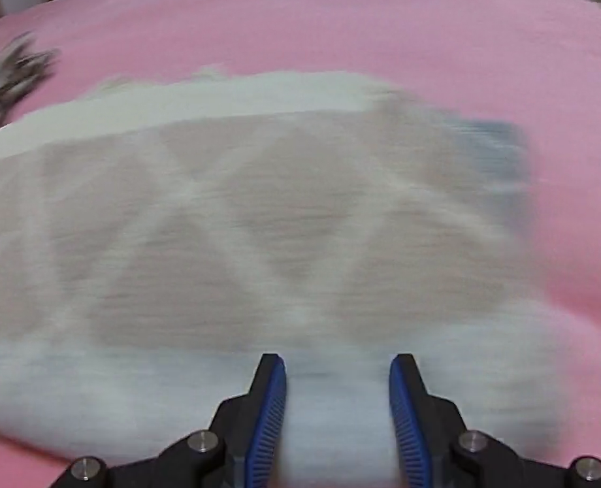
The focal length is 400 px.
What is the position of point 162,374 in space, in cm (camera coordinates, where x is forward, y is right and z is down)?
(12.7, -4.8, 4.4)

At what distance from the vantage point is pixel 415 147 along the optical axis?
0.19m

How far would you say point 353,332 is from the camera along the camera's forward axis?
13.3 centimetres

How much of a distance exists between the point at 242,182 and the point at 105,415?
0.11 m

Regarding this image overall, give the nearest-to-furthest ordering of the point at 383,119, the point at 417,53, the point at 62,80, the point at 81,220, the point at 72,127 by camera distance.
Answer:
1. the point at 81,220
2. the point at 383,119
3. the point at 72,127
4. the point at 417,53
5. the point at 62,80

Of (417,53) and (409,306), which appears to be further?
(417,53)

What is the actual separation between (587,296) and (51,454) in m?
0.23

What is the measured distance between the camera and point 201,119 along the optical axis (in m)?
0.21

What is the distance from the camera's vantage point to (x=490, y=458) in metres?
0.06

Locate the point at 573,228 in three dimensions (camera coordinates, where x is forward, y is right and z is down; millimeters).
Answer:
(166, 136, -9)

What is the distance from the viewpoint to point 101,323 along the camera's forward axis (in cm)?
13.8

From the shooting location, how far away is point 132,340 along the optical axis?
5.32 inches

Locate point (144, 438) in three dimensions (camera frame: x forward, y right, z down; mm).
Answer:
(110, -51, 61)

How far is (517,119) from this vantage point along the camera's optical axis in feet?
0.76

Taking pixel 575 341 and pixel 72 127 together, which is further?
pixel 72 127

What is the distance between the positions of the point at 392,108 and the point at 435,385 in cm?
16.1

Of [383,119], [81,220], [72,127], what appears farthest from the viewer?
[72,127]

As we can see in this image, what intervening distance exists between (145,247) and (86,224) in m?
0.04

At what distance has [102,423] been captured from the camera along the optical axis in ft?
0.37

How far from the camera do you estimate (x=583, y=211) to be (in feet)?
0.56

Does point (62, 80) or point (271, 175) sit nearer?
point (271, 175)

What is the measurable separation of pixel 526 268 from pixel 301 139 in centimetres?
12.3

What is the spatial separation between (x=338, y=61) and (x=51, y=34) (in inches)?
32.30
